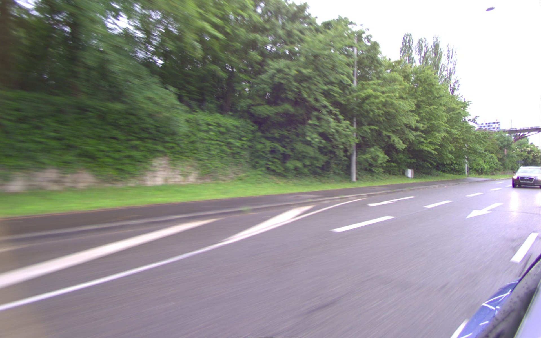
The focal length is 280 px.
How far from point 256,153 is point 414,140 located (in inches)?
687

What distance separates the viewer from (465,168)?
4197 cm

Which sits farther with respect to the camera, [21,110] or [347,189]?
[347,189]

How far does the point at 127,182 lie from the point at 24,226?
7.56 m

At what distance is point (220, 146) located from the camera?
16.9m

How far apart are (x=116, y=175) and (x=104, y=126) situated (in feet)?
7.36

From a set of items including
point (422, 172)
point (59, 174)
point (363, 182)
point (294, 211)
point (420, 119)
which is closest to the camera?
point (294, 211)

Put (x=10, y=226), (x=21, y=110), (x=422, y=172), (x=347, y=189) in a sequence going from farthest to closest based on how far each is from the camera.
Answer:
(x=422, y=172) → (x=347, y=189) → (x=21, y=110) → (x=10, y=226)

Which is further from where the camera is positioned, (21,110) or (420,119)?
(420,119)

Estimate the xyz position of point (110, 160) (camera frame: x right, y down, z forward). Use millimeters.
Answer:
(-7219, -239, 12926)

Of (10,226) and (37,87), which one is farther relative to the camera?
(37,87)

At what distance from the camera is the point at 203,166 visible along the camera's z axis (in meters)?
16.2

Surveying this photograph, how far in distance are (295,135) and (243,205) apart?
1043 cm

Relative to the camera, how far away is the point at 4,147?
34.6 feet

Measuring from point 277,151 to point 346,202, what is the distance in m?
8.31

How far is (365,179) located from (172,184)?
16.0 metres

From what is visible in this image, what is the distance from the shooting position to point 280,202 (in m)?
10.2

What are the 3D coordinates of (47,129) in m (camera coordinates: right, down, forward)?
(-8.88, -1.41, 11.32)

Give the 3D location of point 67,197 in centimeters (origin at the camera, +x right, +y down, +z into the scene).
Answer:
(-696, 108, 977)

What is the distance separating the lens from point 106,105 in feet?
42.5

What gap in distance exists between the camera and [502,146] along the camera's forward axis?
158 ft

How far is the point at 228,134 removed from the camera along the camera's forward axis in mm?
17258

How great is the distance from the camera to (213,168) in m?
16.7
